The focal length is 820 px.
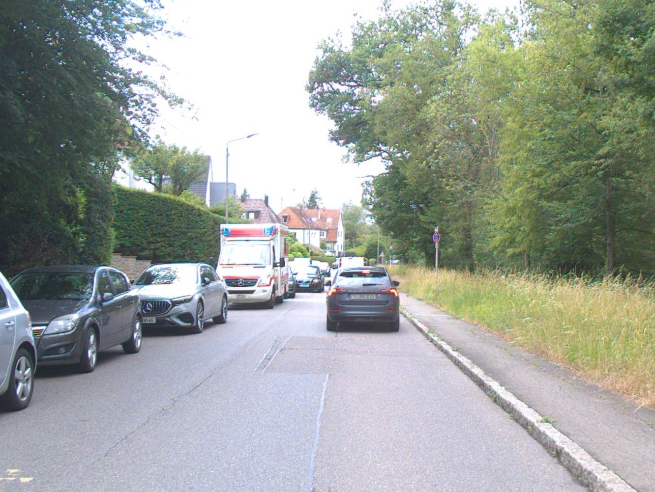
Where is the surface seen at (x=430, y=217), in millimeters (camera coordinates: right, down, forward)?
(5932, -1572, 47070)

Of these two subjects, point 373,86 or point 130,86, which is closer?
point 130,86

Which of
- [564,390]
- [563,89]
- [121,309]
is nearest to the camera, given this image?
[564,390]

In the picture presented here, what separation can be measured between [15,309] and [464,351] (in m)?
7.67

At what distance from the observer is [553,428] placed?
23.7ft

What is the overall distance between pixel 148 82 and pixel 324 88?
43.6 meters

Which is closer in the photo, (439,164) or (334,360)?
(334,360)

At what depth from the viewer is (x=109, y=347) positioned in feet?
41.1

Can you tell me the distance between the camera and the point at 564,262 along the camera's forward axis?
1309 inches

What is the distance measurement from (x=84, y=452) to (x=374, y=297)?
11.9 metres

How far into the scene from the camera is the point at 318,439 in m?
7.30

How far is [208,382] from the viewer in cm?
1052

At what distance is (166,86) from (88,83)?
1.52m

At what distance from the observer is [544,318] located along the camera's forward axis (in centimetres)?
1553

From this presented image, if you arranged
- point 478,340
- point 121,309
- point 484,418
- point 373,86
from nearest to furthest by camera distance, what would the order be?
point 484,418, point 121,309, point 478,340, point 373,86

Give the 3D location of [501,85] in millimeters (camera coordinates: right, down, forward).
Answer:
(6561, -5727, 30693)

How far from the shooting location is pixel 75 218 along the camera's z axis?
67.7 feet

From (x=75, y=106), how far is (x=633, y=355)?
37.3 feet

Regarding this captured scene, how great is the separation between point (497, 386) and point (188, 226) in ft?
109

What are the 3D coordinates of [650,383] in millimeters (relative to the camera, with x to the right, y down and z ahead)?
(3647, 1478, 9079)

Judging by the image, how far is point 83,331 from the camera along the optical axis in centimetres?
1140

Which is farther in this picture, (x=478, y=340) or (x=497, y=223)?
(x=497, y=223)

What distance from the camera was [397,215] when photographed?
55428 mm
